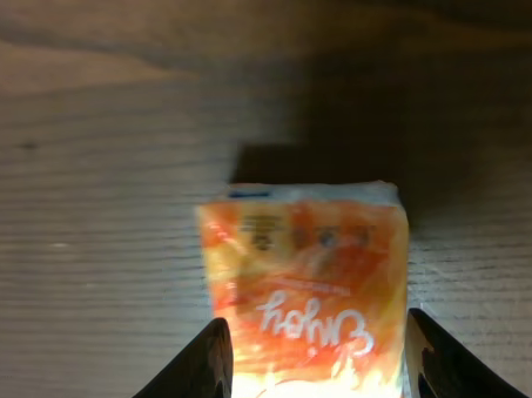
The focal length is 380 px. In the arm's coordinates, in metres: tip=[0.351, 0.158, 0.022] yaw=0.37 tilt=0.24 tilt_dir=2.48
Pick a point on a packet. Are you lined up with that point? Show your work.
Packet: at (310, 270)
Going straight down, the gripper lands at: (309, 344)
Offset right in the picture ≈ 0.000 m
Offset up in the picture ≈ 0.020 m
Picture right, in the arm's axes = (cos(yaw), sin(yaw)) = (cos(0.37), sin(0.37)) = (0.932, 0.362)
Picture up, in the arm's axes = (-sin(yaw), cos(yaw)) = (-0.362, 0.932)
Move = offset right · picture right + offset up · picture up = 0.000 · (0.932, 0.362) + 0.020 · (-0.362, 0.932) = (-0.007, 0.019) m
Goal = tip + move = (0.351, 0.158) + (-0.007, 0.019) = (0.344, 0.177) m
Distance to move = √((-0.007)² + 0.019²) = 0.02025 m
Lined up (within 0.02 m)? 0.02025 ≥ 0.02, so no
